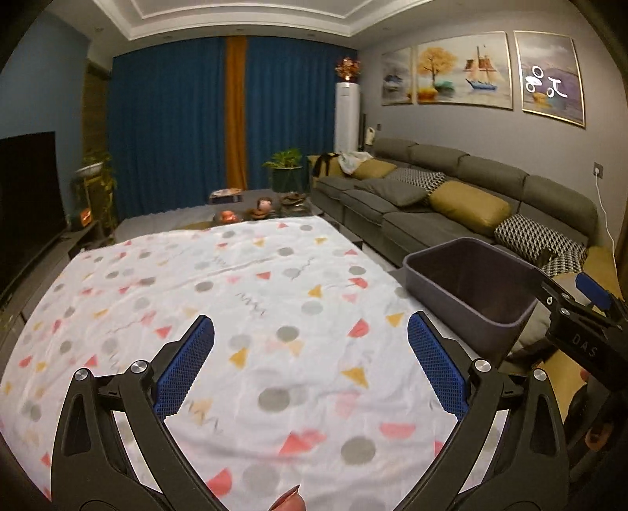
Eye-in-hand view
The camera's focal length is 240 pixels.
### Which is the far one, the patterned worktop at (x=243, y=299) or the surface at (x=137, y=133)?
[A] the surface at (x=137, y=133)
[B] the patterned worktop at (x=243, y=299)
[A]

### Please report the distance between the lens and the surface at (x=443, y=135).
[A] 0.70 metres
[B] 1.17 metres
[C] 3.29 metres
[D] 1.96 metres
[D]

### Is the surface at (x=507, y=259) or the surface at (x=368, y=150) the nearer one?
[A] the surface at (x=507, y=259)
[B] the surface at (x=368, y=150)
[A]

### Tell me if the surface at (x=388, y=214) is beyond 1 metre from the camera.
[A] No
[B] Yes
[B]

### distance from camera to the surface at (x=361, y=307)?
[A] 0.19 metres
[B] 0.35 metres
[B]

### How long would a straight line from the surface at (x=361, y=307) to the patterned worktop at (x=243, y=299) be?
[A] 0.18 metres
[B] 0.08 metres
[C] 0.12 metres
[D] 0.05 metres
[A]

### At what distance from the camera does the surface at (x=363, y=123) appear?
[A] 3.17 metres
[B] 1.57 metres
[A]

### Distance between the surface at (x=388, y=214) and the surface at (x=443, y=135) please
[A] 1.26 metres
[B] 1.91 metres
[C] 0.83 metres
[A]

